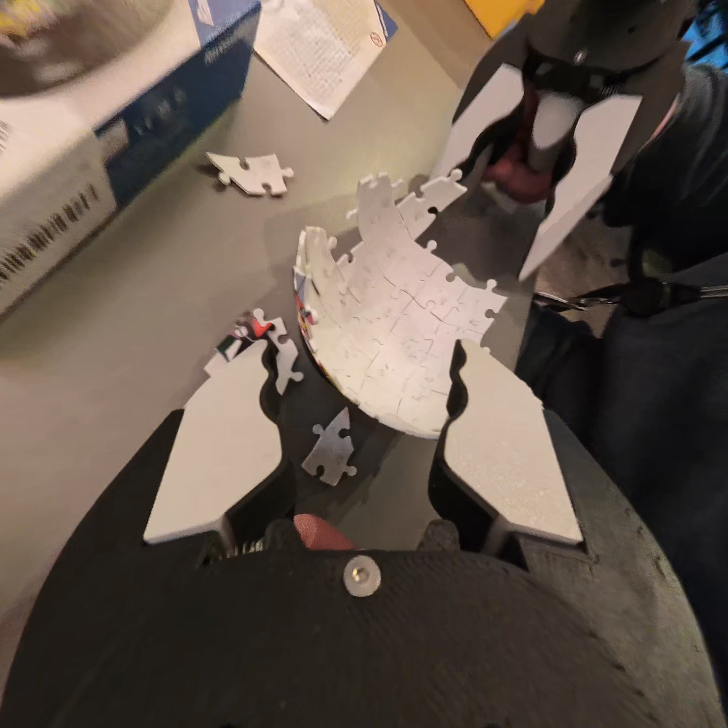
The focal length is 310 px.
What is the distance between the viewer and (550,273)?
168.4 centimetres

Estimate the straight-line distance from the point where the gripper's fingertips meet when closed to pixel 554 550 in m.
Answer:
0.10

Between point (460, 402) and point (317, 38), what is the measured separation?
0.28m

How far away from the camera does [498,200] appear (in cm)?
30.2

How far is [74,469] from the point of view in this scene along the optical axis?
121 millimetres

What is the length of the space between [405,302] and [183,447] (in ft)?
0.47

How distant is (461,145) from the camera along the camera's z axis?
0.19 metres

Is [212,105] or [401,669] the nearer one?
[401,669]

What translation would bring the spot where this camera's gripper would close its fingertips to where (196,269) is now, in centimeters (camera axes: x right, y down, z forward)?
(-8.5, -3.7, 1.2)

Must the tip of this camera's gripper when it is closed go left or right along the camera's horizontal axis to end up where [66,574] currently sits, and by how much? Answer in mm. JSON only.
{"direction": "left", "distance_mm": 52}

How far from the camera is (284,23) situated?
0.20 m

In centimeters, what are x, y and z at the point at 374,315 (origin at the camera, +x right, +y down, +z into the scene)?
(0.6, -2.8, 17.7)

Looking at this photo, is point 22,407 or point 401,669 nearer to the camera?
point 401,669

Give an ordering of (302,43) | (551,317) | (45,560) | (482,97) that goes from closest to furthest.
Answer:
(45,560)
(482,97)
(302,43)
(551,317)

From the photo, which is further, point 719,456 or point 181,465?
point 719,456

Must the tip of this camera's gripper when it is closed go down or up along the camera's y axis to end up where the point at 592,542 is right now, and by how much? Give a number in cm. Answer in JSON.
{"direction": "down", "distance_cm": 4.4}

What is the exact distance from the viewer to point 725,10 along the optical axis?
2.79 meters

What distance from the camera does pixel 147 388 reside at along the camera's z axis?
13.7cm

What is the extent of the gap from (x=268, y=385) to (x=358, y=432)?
0.10 m

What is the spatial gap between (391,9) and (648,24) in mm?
211

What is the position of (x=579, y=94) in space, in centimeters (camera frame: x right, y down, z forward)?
(12.6, -15.8, 17.9)

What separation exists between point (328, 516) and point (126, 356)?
0.414 ft

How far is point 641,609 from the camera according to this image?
0.159 ft

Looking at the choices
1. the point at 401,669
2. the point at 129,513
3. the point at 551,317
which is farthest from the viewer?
the point at 551,317

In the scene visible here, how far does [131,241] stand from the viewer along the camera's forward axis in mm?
142

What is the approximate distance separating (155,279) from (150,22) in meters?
0.10

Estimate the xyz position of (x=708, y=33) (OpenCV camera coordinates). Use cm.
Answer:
(331.5, -318.4, 294.0)
